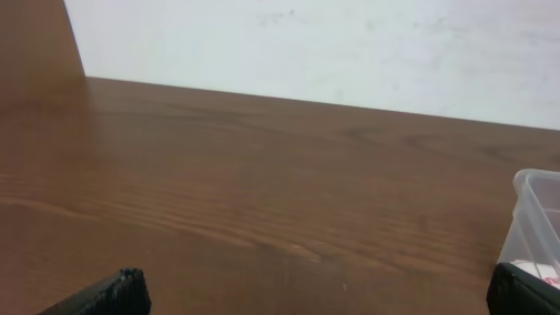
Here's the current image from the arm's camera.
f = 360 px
**Is distance camera to the white wall at (397, 33) smaller than 0.4 meters? Write 1 for yes and 0 for no.**
0

**Tell me the distance from the viewpoint to point (331, 145).**
0.498 meters.

**what's the gap in depth from point (155, 301) to point (203, 225)**
0.074 meters.

**In terms of depth, which comes first from the camera: point (251, 7) or point (58, 276)?**
Point (58, 276).

**What is the depth value of point (358, 176)?**
0.434 meters.

**Estimate the distance between the camera and point (59, 149).**
0.491 meters.

**What distance separates the white wall at (397, 33) from point (331, 145)?**
0.199 meters.

